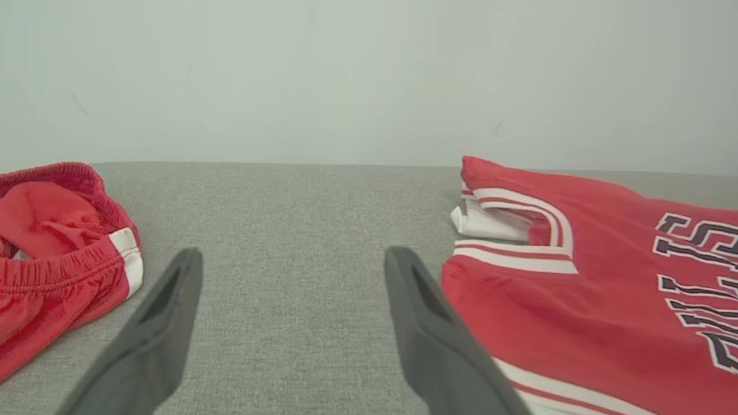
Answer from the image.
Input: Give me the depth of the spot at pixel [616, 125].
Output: Roughly 70.7 cm.
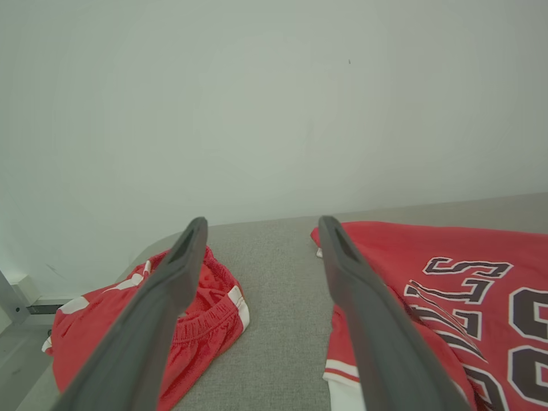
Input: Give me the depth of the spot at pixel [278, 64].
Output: Roughly 54.9 cm.
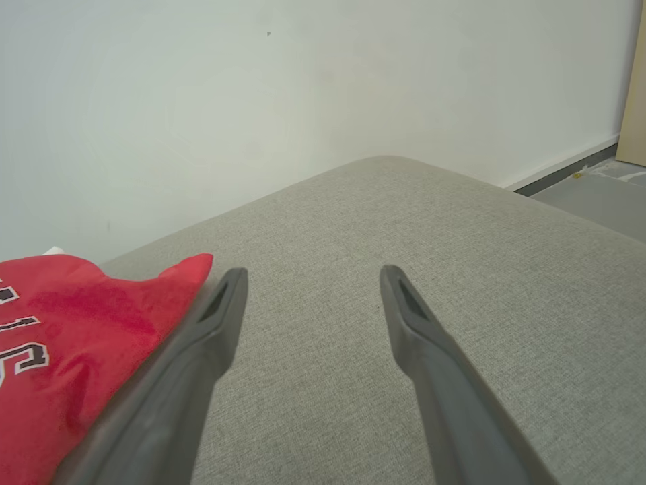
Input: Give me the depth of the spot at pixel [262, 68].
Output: Roughly 56.9 cm.
